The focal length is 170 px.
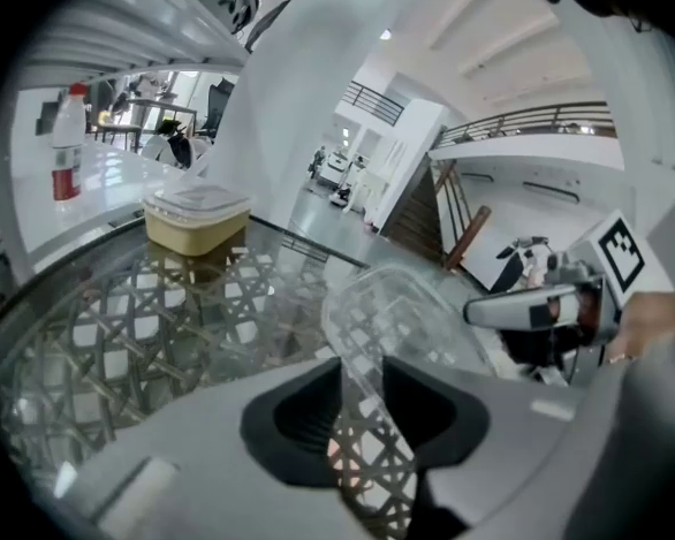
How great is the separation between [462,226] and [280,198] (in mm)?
3557

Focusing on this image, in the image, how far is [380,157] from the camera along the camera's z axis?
148.15 inches

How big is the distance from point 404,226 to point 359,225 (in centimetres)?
89.2

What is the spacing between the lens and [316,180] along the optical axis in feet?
17.119

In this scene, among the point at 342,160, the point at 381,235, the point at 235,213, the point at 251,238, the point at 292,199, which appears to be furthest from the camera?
the point at 342,160

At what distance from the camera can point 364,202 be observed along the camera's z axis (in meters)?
3.561

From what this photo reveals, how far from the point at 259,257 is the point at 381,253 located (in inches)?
67.42

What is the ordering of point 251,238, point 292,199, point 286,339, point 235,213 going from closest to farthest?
1. point 286,339
2. point 235,213
3. point 251,238
4. point 292,199

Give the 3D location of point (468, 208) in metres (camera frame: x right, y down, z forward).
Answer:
(2.632, -1.267, 2.857)

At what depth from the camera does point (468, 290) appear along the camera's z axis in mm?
2524

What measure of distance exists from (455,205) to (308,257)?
436.9 cm

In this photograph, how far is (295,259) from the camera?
0.291m

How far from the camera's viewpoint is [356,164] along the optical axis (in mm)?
4758

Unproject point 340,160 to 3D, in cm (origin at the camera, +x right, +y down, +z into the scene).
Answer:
(4.1, -313.3, 448.6)

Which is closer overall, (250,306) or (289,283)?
(250,306)

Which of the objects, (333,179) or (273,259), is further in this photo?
(333,179)

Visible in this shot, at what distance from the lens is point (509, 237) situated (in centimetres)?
269.4

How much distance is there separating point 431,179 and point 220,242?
18.192 ft

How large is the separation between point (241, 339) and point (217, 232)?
0.149 metres

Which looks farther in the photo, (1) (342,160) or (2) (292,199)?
(1) (342,160)

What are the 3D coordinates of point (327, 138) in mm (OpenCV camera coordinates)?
(-467, -5176, 5902)

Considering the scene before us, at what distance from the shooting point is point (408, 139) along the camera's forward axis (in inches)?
95.62

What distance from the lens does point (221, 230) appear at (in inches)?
8.65
